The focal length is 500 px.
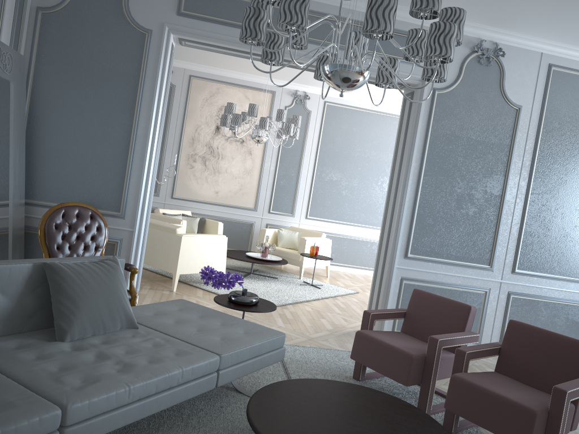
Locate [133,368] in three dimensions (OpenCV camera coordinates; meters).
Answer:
(-0.61, 0.63, 1.98)

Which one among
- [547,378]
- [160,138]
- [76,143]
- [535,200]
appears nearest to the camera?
[547,378]

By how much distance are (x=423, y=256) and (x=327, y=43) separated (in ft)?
6.31

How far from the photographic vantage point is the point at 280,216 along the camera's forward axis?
25.3 feet

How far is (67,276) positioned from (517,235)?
3666 millimetres

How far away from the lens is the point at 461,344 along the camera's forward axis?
2.98 metres

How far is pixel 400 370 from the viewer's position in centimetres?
284

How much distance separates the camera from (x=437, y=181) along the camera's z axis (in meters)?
4.22

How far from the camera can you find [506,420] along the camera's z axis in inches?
91.8

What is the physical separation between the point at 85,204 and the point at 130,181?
37 centimetres

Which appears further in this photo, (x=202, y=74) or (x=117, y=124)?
(x=202, y=74)

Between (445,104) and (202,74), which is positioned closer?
(445,104)

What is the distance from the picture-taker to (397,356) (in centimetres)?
287

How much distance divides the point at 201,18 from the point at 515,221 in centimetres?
311

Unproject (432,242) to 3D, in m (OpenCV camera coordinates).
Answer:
(1.21, 0.29, 4.25)

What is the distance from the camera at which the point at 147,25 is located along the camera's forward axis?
3.77 metres

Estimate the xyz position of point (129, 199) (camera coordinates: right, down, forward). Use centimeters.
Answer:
(-122, -7, 383)

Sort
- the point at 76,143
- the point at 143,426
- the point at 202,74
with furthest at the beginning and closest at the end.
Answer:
the point at 202,74 → the point at 76,143 → the point at 143,426

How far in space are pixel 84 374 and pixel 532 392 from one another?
213 cm

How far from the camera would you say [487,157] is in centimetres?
428

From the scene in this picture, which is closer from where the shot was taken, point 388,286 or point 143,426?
point 143,426

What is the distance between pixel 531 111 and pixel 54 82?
387cm

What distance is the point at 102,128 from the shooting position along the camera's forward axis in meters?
3.76
